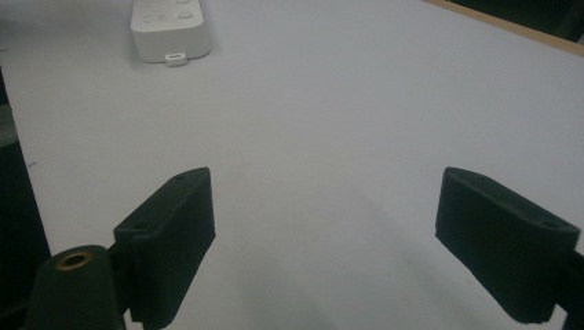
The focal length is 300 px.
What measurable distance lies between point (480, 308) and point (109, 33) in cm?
41.4

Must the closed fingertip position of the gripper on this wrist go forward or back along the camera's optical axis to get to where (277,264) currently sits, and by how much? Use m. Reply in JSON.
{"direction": "forward", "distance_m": 0.042}

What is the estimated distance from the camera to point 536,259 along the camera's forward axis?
69 mm

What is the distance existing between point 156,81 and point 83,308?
25.7cm

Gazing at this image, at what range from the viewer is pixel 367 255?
6.29 inches

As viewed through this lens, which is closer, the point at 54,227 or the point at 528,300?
the point at 528,300

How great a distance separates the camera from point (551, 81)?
29.1 centimetres

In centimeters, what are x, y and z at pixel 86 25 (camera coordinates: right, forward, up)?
(-24.0, 34.7, 16.3)

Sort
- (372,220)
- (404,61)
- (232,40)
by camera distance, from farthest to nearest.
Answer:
(232,40) → (404,61) → (372,220)

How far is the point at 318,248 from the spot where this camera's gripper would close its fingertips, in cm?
6.3

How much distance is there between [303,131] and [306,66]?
0.326 feet

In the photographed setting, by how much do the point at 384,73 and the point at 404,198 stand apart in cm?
15.5

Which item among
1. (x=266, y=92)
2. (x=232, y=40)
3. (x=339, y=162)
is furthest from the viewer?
(x=232, y=40)

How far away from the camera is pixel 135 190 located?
184 mm

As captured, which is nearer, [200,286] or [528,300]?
[528,300]

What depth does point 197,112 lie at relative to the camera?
0.789 ft

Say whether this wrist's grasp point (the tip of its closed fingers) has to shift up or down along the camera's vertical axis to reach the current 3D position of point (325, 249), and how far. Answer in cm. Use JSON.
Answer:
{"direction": "down", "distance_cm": 3.9}

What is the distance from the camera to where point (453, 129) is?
23.6 centimetres

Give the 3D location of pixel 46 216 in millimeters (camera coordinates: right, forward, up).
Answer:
(-139, 168, -29)

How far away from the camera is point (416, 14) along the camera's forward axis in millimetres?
406

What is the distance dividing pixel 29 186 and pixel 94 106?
8.4 centimetres

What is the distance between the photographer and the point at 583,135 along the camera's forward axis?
9.30 inches

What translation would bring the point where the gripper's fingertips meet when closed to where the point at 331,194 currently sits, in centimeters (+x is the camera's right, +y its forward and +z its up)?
(1.6, 7.5, -1.2)

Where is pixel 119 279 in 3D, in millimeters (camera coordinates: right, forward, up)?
(-35, 61, -24)

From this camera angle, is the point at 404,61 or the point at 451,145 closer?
the point at 451,145

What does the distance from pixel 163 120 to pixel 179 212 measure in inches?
7.12

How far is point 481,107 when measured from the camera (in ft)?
0.845
